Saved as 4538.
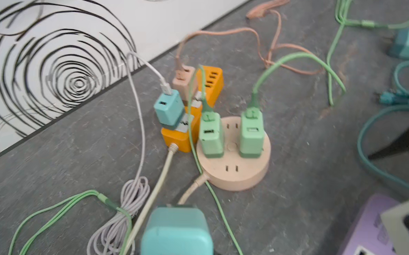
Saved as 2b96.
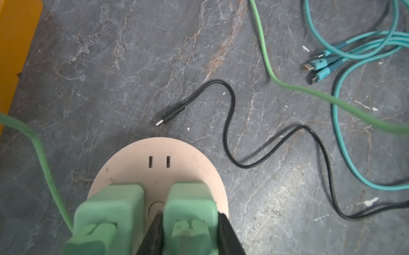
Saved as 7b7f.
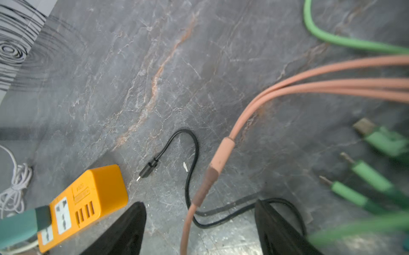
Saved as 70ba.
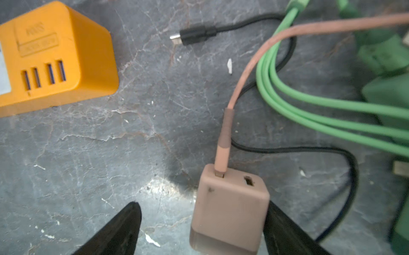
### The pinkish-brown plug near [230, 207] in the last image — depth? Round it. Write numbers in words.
Eight centimetres

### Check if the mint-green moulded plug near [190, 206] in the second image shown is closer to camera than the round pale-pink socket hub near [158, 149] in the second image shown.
Yes

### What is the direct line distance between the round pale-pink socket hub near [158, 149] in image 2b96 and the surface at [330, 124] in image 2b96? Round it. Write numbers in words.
Seventeen centimetres

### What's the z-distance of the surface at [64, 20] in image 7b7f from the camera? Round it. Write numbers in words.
Twenty-seven centimetres

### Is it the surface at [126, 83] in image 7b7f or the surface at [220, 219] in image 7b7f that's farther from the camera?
The surface at [126, 83] in image 7b7f

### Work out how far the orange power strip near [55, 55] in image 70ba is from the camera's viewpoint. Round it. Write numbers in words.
Nine centimetres

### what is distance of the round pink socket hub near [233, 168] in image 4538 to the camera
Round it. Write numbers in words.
Thirty-one centimetres

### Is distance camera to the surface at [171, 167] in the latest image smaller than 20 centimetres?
Yes

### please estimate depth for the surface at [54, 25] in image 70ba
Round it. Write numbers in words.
Nine centimetres

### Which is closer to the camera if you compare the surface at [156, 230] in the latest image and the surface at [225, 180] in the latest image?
The surface at [225, 180] in the latest image

